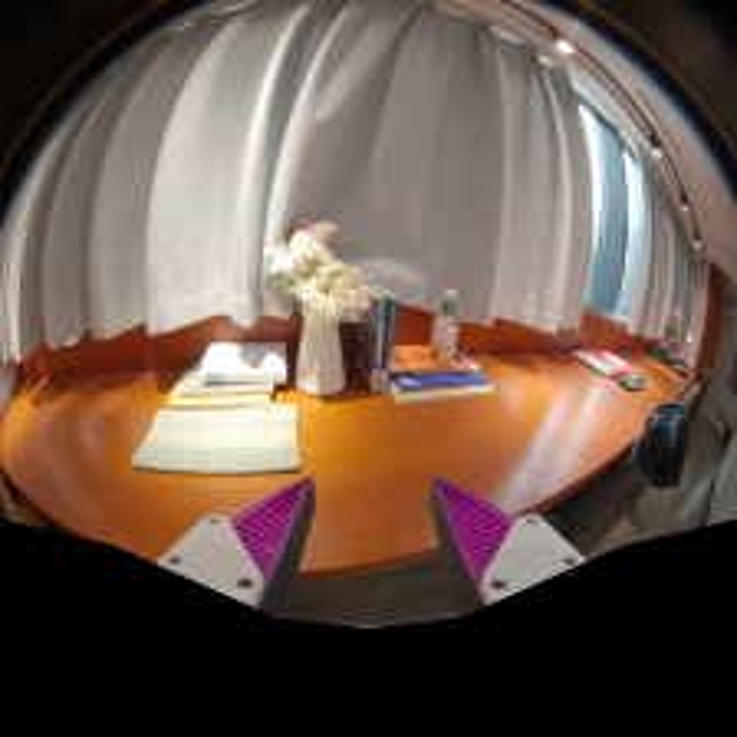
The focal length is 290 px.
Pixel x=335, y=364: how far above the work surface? 7.4 centimetres
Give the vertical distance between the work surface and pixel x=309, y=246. 35.2 centimetres
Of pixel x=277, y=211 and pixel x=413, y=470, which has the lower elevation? pixel x=413, y=470
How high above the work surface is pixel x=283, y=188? 48.0 centimetres
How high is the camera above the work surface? 38.1 centimetres
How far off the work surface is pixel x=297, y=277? 28.9 centimetres
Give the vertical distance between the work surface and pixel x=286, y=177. 50.6 centimetres
